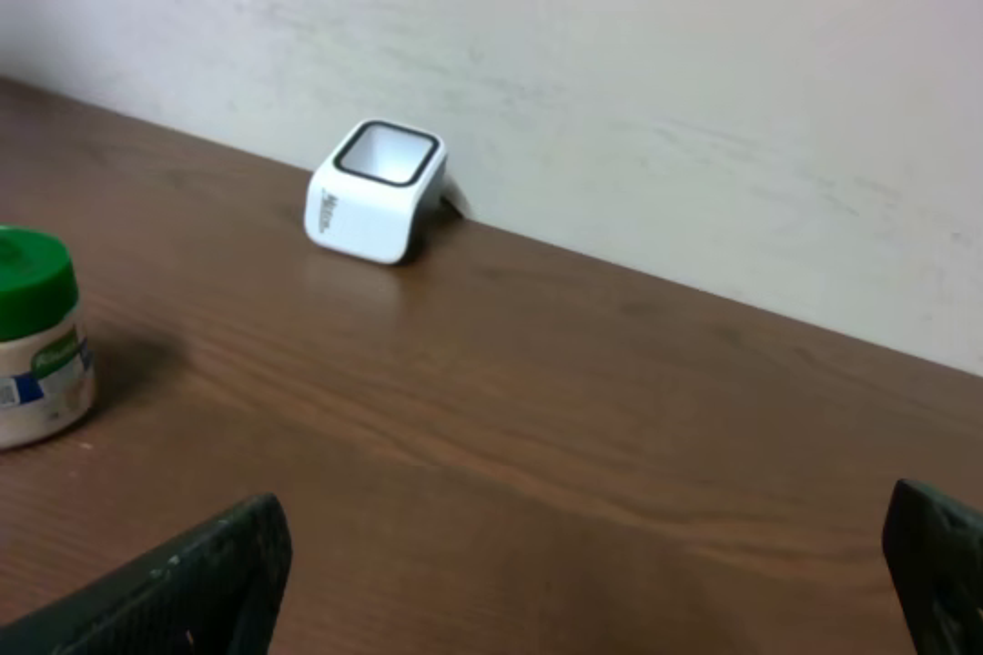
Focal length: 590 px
hmm, the green lid... left of my hand or right? -> left
Which way should I jog the tool to line it up with the jar, left or right? -> left
The jar is how far from the camera in cm? Digits only. -> 25.7
